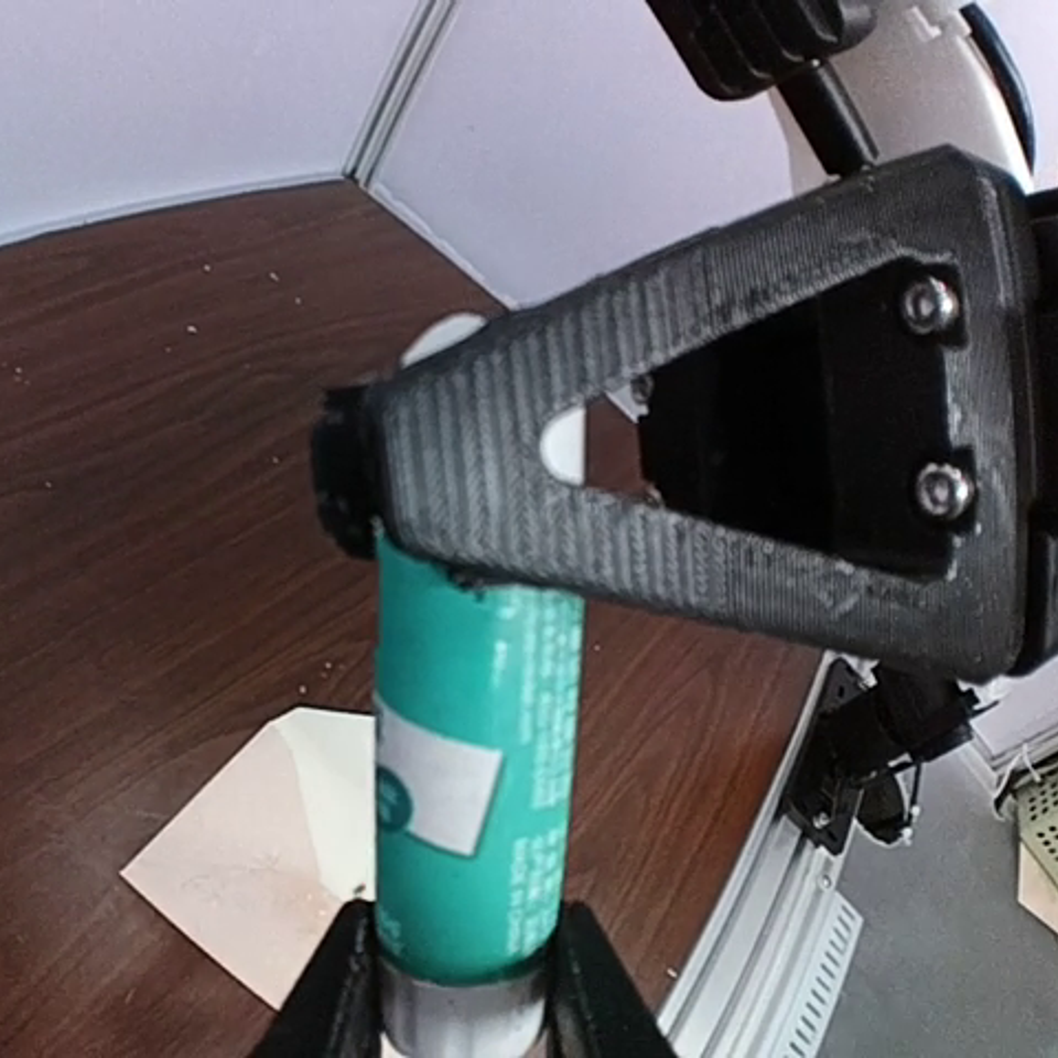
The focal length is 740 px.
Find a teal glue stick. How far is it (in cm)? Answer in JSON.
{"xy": [477, 662], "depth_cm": 7.1}
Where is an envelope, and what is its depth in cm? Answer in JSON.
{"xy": [263, 858], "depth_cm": 32.4}
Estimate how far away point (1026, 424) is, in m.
0.069
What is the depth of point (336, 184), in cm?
74.0
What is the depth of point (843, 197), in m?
0.064
